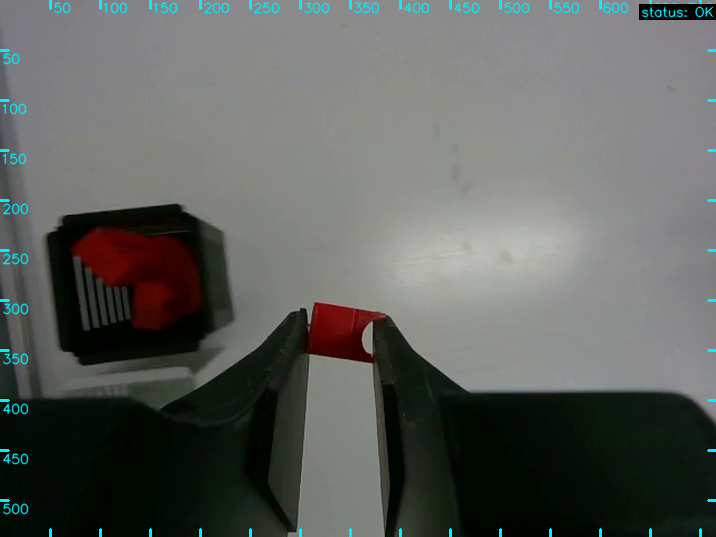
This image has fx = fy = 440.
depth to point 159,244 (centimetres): 30.8
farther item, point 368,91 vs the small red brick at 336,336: point 368,91
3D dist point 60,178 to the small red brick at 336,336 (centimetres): 32.6
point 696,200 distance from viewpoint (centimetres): 41.0
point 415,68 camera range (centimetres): 37.8
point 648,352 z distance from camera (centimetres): 40.3
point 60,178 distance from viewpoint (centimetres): 34.3
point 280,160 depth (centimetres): 36.4
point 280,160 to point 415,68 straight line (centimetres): 14.2
